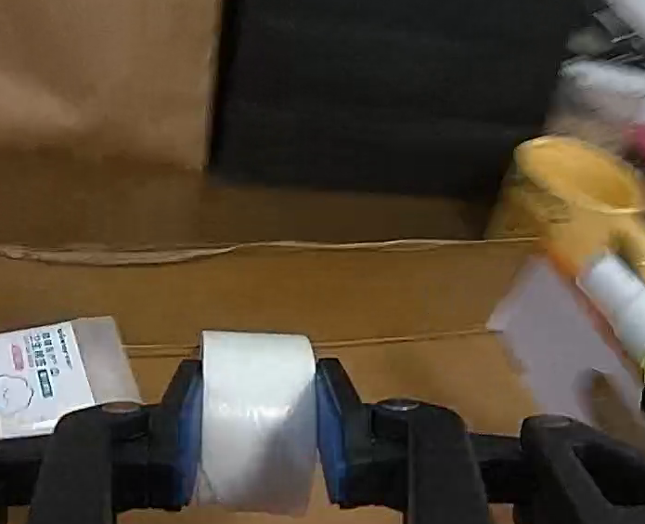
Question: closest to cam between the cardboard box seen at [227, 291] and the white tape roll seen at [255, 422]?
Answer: the white tape roll

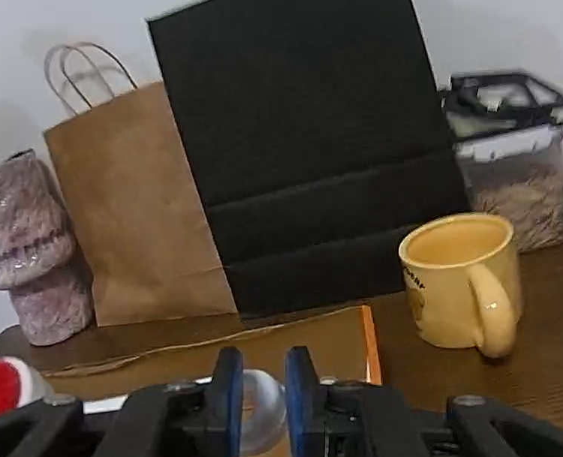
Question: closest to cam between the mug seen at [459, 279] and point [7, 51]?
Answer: the mug seen at [459, 279]

